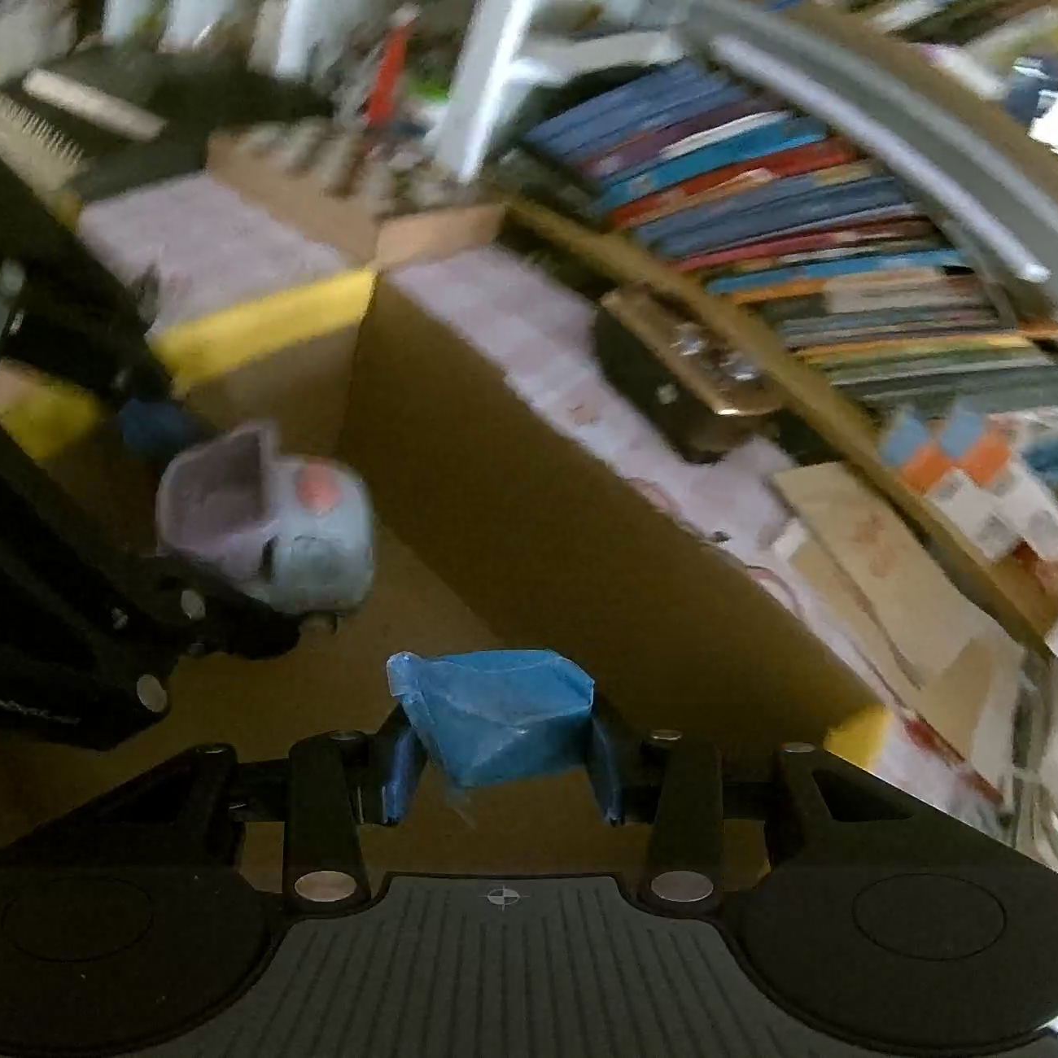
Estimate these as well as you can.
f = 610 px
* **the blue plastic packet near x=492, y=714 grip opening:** 38mm
